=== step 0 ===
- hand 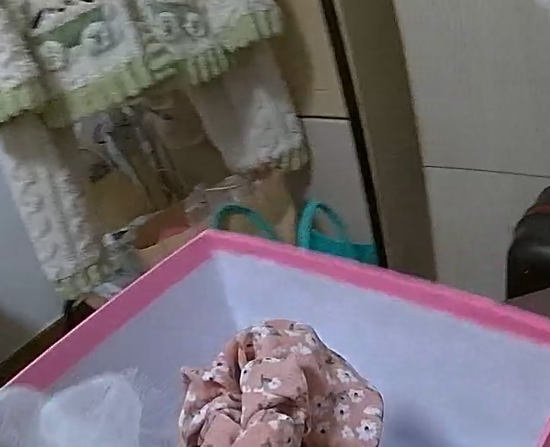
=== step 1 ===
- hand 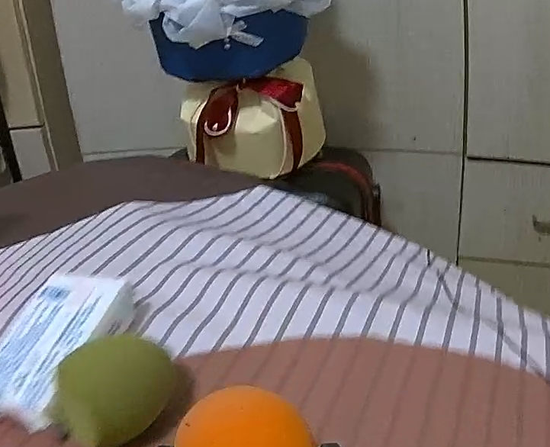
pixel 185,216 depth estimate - 38.9 cm
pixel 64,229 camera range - 36.6 cm
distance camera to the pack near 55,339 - 22.6 cm
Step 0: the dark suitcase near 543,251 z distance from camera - 65.6 cm
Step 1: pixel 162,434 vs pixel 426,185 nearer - pixel 162,434
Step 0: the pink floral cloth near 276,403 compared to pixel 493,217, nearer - the pink floral cloth near 276,403
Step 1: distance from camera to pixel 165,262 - 32.5 cm
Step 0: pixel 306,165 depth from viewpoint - 124.3 cm
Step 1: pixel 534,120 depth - 82.8 cm
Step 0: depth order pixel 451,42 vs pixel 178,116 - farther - pixel 178,116
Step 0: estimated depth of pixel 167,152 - 141.2 cm
